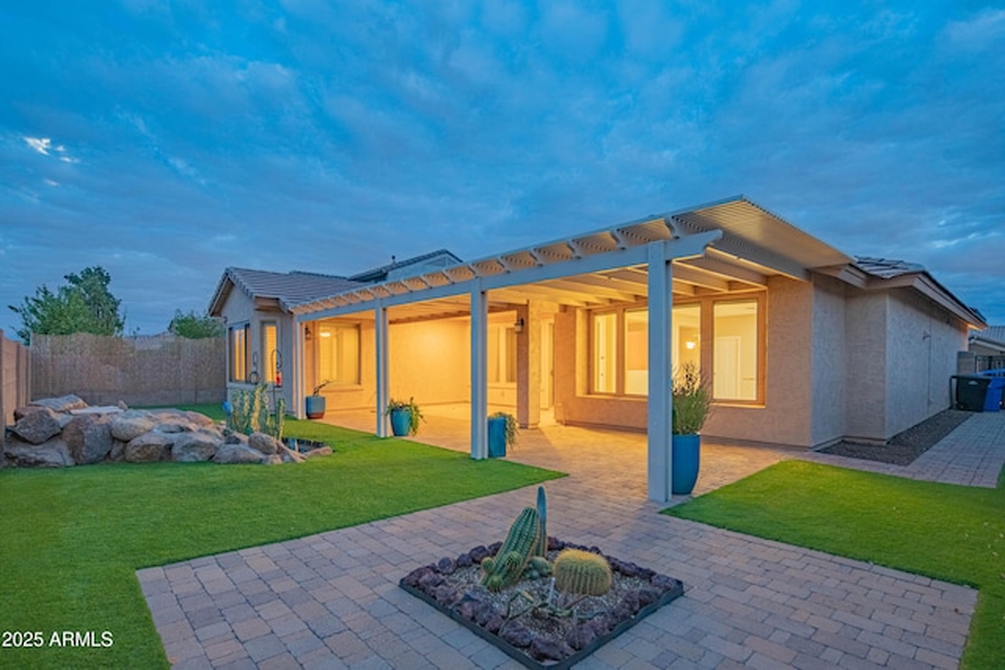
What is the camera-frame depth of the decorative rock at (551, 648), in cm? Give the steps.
Edges: (530, 644), (573, 653)
Actual size across the line of sight ≈ 21.4 cm
Size in pixels = √((573 − 530)² + (653 − 644)²) = 44 px
Focal length ≈ 480 px
Depth = focal length × actual size ÷ size in pixels = 480 × 21.4 ÷ 44 = 233.5 cm
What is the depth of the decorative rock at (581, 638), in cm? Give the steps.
Edges: (566, 637), (597, 637)
Actual size across the line of sight ≈ 16.1 cm
Size in pixels = 597 − 566 = 31 px
Depth = focal length × actual size ÷ size in pixels = 480 × 16.1 ÷ 31 = 249.3 cm
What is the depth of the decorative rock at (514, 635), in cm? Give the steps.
Edges: (499, 631), (532, 640)
Actual size across the line of sight ≈ 17.5 cm
Size in pixels = √((532 − 499)² + (640 − 631)²) = 34 px
Depth = focal length × actual size ÷ size in pixels = 480 × 17.5 ÷ 34 = 247.1 cm
